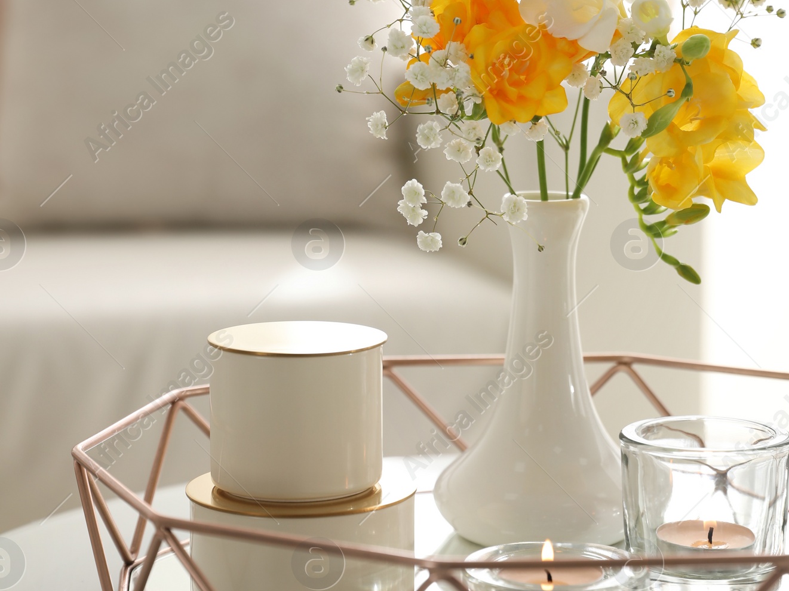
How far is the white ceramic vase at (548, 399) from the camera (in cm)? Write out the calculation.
Opposite edges: (528, 193), (528, 540)
Physical size ~ 14.9 cm
Size in the image = 540 - 193 = 347 px
Focal length ~ 2970 px
Distance = focal length * physical size / size in the image = 2970 * 14.9 / 347 = 127.5 cm
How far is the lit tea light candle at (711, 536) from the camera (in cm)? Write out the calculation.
Opposite edges: (656, 535), (755, 535)
Physical size ~ 3.9 cm
Size in the image = 755 - 656 = 99 px
Distance = focal length * physical size / size in the image = 2970 * 3.9 / 99 = 117.0 cm
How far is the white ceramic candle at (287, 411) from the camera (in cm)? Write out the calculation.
Opposite edges: (297, 321), (297, 502)
Physical size ~ 7.3 cm
Size in the image = 502 - 321 = 181 px
Distance = focal length * physical size / size in the image = 2970 * 7.3 / 181 = 119.8 cm
